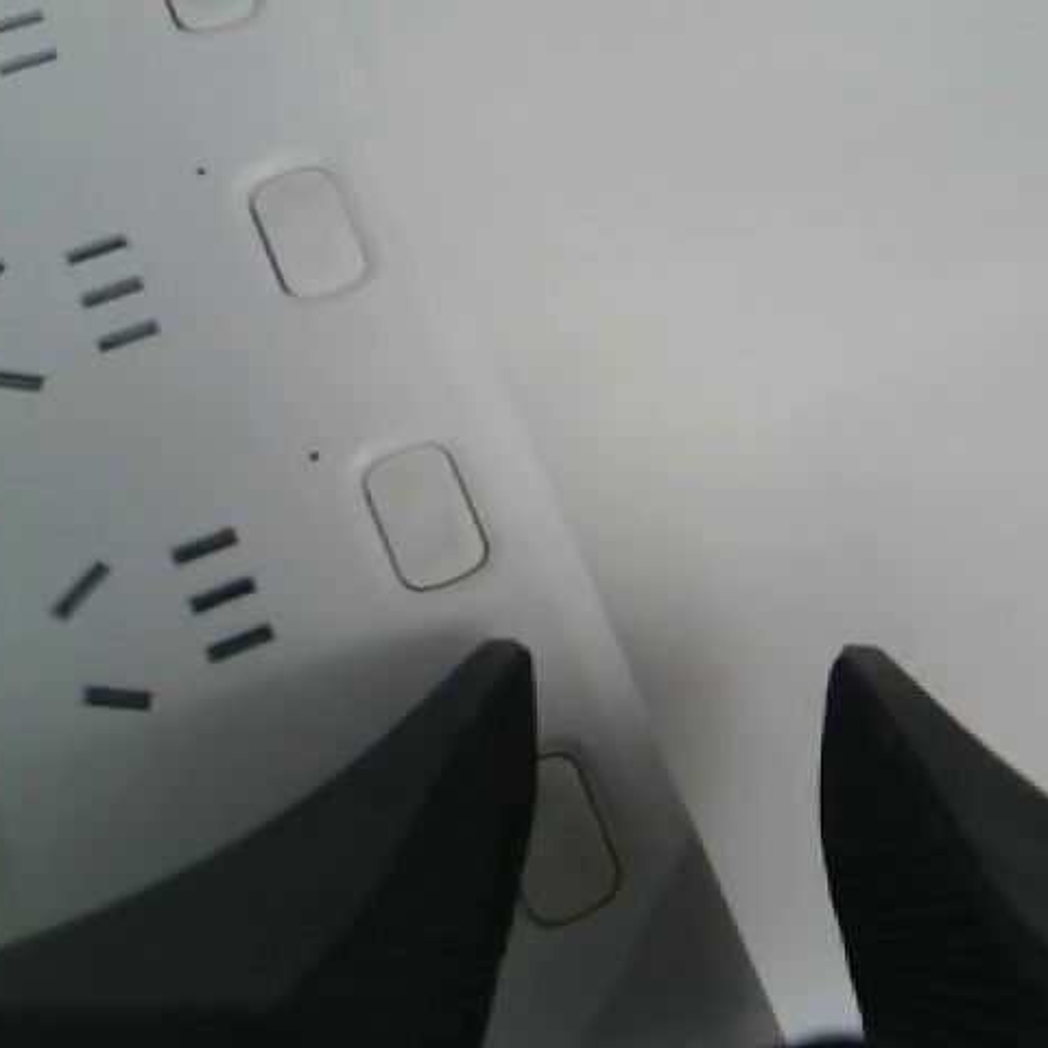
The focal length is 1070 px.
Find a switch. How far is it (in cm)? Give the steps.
Pixel: (302, 212)
Opposite edges: (286, 176), (332, 294)
Size in the image = sqrt((332 - 286)^2 + (294 - 176)^2) = 127 px
Actual size: about 1.8 cm
Depth = focal length * actual size / size in the image = 1070 * 1.8 / 127 = 15.2 cm
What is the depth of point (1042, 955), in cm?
6.0
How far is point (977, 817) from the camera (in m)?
0.08
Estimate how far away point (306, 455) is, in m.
0.14
